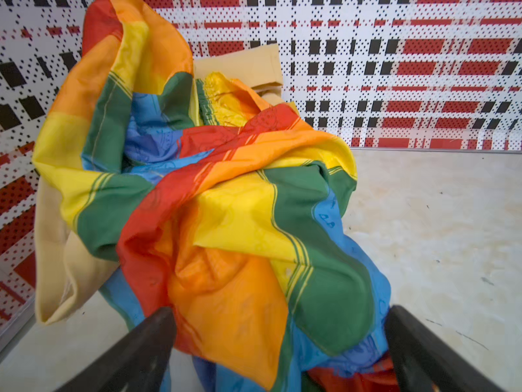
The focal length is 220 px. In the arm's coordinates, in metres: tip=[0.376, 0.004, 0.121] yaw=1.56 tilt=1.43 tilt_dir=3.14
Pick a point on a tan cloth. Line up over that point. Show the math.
Tan cloth: pixel (71, 274)
Where the gripper would land: (278, 339)
Gap right in the image ≈ -0.105 m
Gap up in the image ≈ 0.024 m
Image right, in the arm's axes = (cos(yaw), sin(yaw)) = (cos(1.56), sin(1.56)) = (0.011, 1.000)
Image up, in the arm's axes = (-sin(yaw), cos(yaw)) = (-1.000, 0.011)
Move = gap right * image right + gap up * image up = -0.105 * (0.011, 1.000) + 0.024 * (-1.000, 0.011) = (-0.025, -0.105) m
New position = tip + move = (0.376, 0.004) + (-0.025, -0.105) = (0.351, -0.101) m
Length of the move = sqrt((-0.025)^2 + (-0.105)^2) = 0.108 m
Lined up to begin with (within 0.02 m)? 0.108 >= 0.02, so no
